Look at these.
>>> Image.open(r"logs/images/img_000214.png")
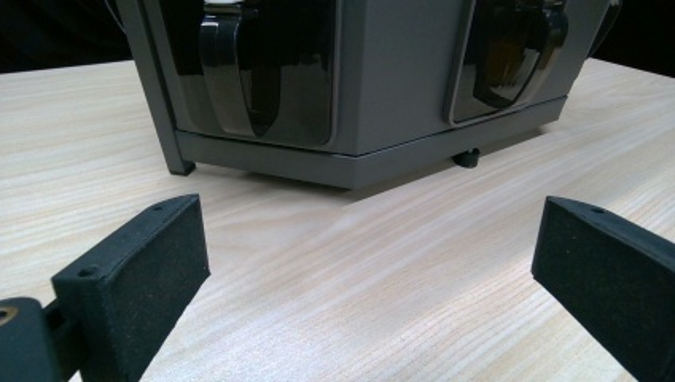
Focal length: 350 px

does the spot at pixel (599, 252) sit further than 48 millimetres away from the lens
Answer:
Yep
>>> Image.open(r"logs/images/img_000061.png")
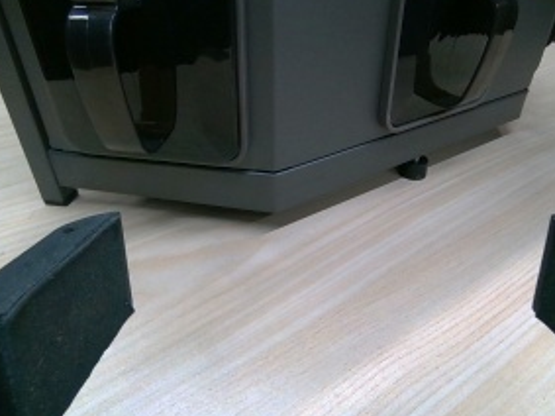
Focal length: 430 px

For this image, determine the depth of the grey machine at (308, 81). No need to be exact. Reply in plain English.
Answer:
The picture puts the grey machine at (308, 81) at a depth of 212 millimetres.
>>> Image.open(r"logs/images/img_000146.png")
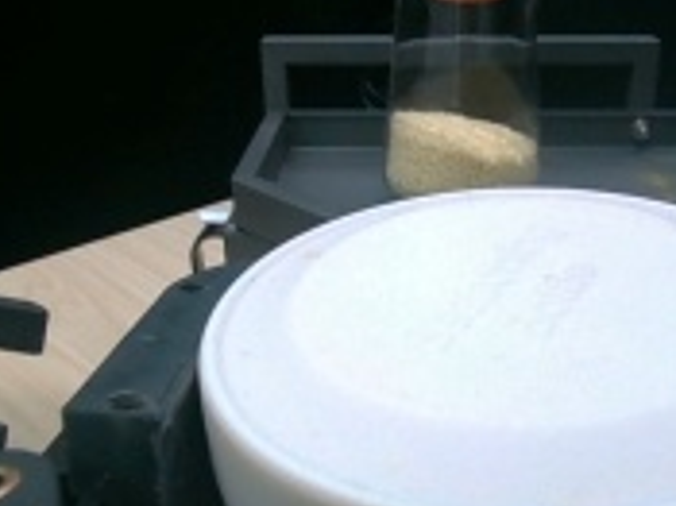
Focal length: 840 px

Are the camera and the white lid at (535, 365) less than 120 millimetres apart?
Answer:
Yep
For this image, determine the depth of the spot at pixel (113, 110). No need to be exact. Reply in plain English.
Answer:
The camera is separated from the spot at pixel (113, 110) by 1311 millimetres.
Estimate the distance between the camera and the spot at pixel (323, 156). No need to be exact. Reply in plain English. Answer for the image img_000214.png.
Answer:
The scene depth at the spot at pixel (323, 156) is 229 millimetres.
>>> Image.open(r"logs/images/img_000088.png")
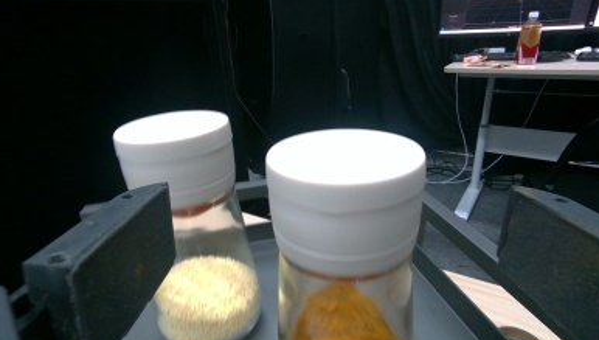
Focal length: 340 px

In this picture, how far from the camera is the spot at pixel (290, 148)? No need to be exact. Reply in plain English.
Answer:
The distance from the camera to the spot at pixel (290, 148) comes out to 128 millimetres.
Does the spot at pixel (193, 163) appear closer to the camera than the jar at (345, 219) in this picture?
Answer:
Nope
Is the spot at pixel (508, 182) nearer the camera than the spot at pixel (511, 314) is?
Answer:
Nope
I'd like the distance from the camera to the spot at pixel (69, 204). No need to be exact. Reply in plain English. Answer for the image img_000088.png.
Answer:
The spot at pixel (69, 204) is at a depth of 1044 millimetres.
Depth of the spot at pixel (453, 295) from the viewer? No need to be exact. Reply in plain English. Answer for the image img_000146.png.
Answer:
The estimated depth of the spot at pixel (453, 295) from the camera is 80 millimetres.
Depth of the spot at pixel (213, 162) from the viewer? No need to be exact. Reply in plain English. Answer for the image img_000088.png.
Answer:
The estimated depth of the spot at pixel (213, 162) from the camera is 161 millimetres.
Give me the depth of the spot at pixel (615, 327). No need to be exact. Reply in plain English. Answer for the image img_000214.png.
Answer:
The range from the camera to the spot at pixel (615, 327) is 81 millimetres.
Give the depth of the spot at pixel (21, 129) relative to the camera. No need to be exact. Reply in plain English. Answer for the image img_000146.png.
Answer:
Measured from the camera, the spot at pixel (21, 129) is 1224 millimetres away.
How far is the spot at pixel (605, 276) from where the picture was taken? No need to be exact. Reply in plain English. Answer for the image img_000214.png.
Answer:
The spot at pixel (605, 276) sits 82 millimetres from the camera.
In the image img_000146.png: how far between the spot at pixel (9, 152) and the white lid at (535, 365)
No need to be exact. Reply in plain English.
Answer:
The direct distance between the spot at pixel (9, 152) and the white lid at (535, 365) works out to 1255 millimetres.
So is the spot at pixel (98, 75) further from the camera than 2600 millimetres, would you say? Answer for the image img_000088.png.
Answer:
Nope
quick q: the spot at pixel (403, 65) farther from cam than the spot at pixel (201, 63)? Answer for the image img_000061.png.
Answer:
Yep
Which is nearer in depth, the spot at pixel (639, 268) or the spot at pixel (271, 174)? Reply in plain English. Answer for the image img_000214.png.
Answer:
Of the spot at pixel (639, 268) and the spot at pixel (271, 174), the lower depth value goes to the spot at pixel (639, 268).
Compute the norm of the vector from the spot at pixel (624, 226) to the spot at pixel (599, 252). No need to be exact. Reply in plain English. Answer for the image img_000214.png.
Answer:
A string stretched from the spot at pixel (624, 226) to the spot at pixel (599, 252) would measure 9 millimetres.
